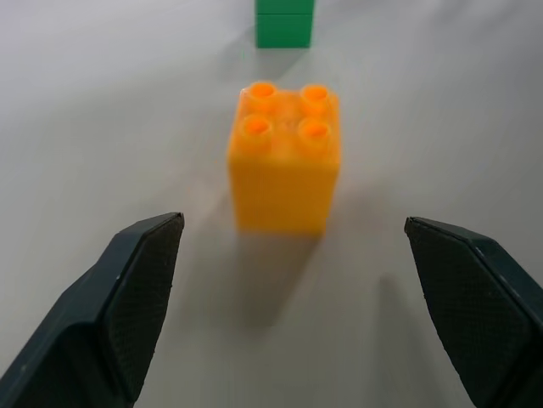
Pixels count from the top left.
**Question:** How long would a straight line from the surface at (512, 261) to the surface at (119, 286) be?
**Answer:** Approx. 8cm

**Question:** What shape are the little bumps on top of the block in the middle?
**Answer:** They are short, round studs with hollow centers.

**Question:** What's the 3D distance the orange cube at (286, 156) to the green cube at (284, 24)?
**Answer:** Approx. 13cm

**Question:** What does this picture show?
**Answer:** It shows a dark two-fingered gripper open around an orange toy brick on a light grey surface, with a green block partly in view behind it.

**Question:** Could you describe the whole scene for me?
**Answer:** An orange toy building block stands on a smooth, pale grey surface, with part of a green block visible behind it at the top edge. Two dark gripper fingers reach in from the lower left and lower right, on either side of the orange block. Soft shadows fall across the surface.

